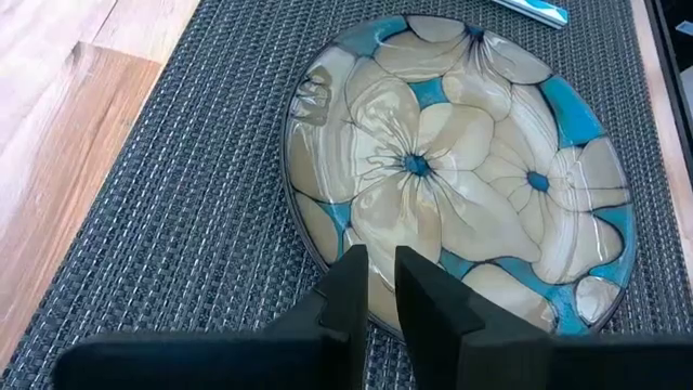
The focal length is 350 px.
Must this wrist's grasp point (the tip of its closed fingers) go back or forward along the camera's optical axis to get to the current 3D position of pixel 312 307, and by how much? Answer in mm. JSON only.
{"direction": "back", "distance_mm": 44}

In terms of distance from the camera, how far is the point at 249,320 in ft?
0.540

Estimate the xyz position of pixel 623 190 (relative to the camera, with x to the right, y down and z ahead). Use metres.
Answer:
(0.169, -0.006, 0.214)

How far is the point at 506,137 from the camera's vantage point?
0.224 metres

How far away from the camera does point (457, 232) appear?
0.195m

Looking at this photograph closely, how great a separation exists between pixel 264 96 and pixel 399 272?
0.511 ft

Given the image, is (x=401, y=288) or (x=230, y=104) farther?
(x=230, y=104)

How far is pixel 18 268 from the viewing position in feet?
0.503

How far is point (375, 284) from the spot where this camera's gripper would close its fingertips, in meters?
0.061

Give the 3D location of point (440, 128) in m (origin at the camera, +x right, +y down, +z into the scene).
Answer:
(0.056, -0.044, 0.216)

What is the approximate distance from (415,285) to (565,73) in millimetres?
287

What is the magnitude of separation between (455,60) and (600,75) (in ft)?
0.509

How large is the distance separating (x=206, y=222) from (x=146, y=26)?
133mm

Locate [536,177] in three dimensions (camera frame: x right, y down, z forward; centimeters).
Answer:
(11.7, -1.4, 21.8)

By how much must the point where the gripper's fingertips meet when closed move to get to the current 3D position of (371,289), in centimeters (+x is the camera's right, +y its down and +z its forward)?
(0.0, 2.3, 5.3)

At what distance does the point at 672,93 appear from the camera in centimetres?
31.1

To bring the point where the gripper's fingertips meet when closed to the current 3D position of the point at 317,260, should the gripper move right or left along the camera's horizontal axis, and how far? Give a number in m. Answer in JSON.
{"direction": "left", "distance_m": 0.024}

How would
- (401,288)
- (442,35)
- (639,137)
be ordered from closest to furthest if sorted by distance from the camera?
1. (401,288)
2. (442,35)
3. (639,137)

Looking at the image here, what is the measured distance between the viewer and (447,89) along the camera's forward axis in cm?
22.7

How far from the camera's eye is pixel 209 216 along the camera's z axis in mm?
179

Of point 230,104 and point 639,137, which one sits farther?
point 639,137

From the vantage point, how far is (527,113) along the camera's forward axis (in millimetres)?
232

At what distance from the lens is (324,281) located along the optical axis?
7.9 cm

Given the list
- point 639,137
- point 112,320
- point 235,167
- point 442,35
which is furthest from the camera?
point 639,137

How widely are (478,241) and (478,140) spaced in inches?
2.57

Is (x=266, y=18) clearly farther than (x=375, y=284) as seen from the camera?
Yes

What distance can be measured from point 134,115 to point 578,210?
0.264 meters
